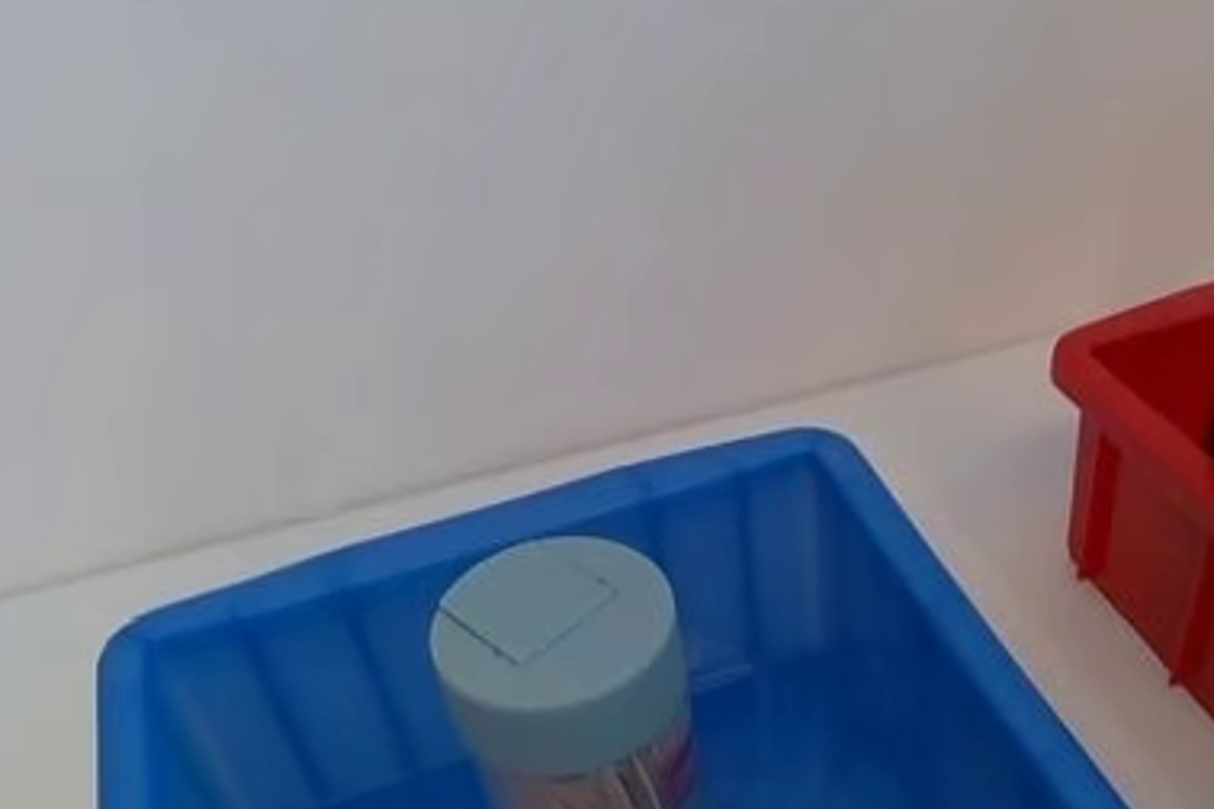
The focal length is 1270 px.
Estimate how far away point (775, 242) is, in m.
0.403
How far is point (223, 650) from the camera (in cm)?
27.5
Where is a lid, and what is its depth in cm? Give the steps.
Location: (560, 656)
Edge pixels: (438, 677), (679, 636)
Span in pixels = sqrt((679 - 438)^2 + (677 - 636)^2) = 244 px
True span ≈ 4.5 cm
Depth = focal length * true span / span in pixels = 1270 * 4.5 / 244 = 23.4 cm
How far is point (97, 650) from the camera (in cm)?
36.6
